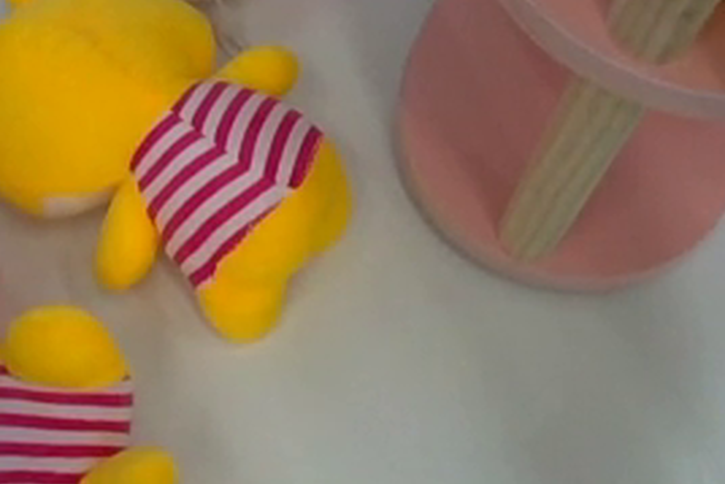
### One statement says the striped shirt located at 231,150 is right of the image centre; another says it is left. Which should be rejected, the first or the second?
the first

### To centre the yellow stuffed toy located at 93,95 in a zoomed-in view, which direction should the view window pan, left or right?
left

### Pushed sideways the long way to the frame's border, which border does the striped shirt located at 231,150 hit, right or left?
right

